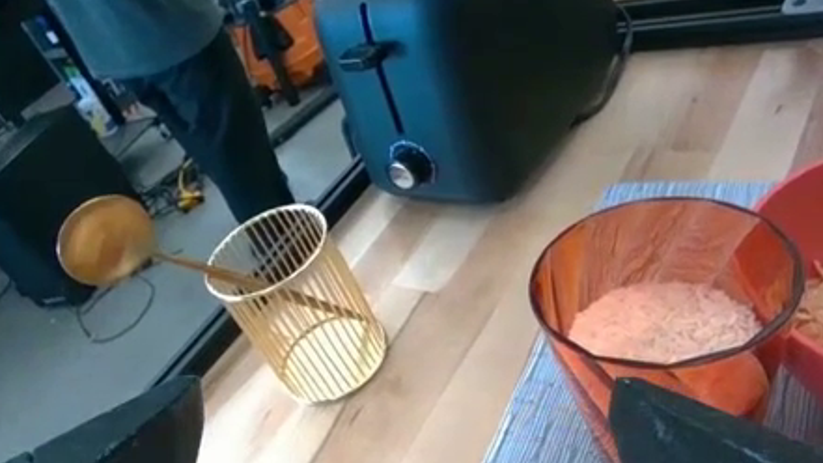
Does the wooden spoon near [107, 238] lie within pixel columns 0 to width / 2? yes
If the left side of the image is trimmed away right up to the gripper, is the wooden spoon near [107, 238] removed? yes
